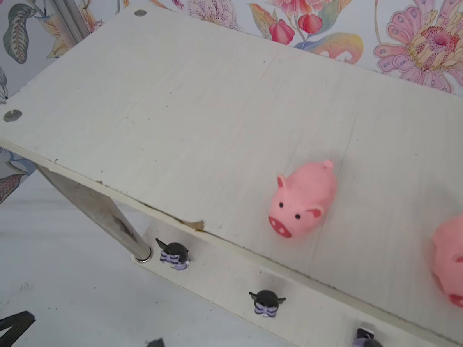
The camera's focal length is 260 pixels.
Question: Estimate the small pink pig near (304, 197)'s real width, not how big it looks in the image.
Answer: approx. 32 mm

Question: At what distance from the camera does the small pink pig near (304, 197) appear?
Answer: approx. 145 mm

